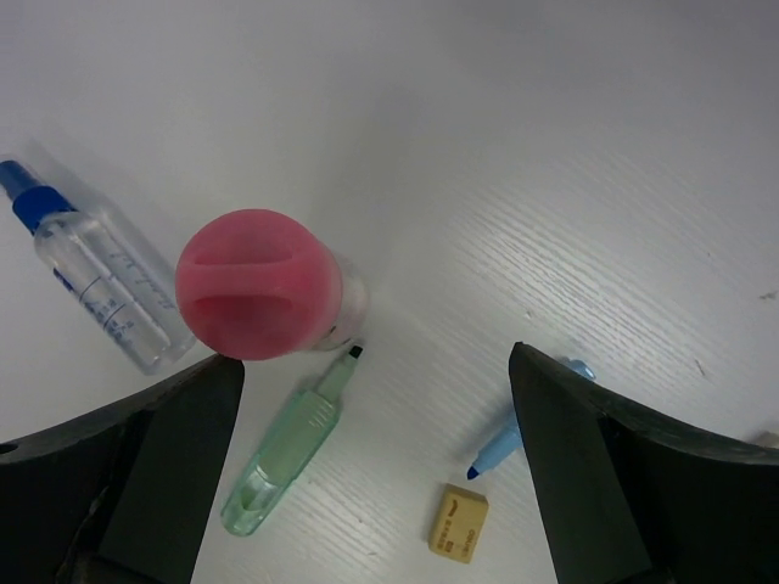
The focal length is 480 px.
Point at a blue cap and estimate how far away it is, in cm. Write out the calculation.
Pixel: (33, 197)
Endpoints: (13, 210), (41, 182)
Apparent span = √((41 - 13)² + (210 - 182)²) = 40 px
True span ≈ 1.9 cm
Distance = focal length × true span / apparent span = 480 × 1.9 / 40 = 22.8 cm
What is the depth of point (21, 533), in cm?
6.2
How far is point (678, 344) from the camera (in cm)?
24.5
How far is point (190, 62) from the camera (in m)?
0.248
